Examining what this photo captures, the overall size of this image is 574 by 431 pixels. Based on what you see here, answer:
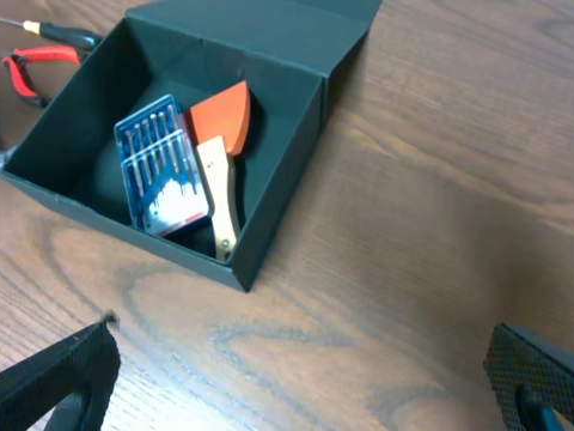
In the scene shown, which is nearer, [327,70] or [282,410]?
[282,410]

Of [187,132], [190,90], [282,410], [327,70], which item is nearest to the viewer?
[282,410]

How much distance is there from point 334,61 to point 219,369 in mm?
280

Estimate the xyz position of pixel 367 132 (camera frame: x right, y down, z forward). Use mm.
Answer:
(83, -86, 396)

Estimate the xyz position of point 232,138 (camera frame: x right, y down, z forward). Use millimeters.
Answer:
(-49, -70, 353)

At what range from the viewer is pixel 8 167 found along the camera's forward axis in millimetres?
303

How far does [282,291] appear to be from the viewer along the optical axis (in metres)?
0.333

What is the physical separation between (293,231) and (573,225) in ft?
0.858

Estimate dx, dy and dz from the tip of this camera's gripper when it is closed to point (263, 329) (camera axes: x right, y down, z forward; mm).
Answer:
(-22, 60, 226)

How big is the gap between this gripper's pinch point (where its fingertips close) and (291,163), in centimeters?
23.8

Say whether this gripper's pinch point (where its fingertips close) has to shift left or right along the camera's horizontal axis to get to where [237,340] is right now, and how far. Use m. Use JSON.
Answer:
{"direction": "left", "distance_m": 0.043}

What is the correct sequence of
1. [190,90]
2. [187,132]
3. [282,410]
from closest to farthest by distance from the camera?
[282,410] → [187,132] → [190,90]

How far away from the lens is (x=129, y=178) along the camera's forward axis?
0.359 m

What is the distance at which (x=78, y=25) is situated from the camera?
1.518 feet

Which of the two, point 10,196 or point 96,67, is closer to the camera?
point 96,67

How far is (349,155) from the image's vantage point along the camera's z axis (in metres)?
0.386

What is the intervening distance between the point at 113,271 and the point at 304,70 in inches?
9.45

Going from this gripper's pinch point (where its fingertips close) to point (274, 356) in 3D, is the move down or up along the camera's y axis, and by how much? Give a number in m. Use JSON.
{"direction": "down", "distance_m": 0.079}

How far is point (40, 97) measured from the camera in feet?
1.332

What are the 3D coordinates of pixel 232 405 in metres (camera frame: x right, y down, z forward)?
(-0.042, 0.146, 0.299)

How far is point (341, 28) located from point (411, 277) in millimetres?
286

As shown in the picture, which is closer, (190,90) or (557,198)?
(557,198)

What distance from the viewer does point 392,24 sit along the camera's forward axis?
1.501 ft

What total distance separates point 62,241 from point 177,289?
118 millimetres

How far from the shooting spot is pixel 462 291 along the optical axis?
0.329 m

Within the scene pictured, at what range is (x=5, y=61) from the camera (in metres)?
0.428
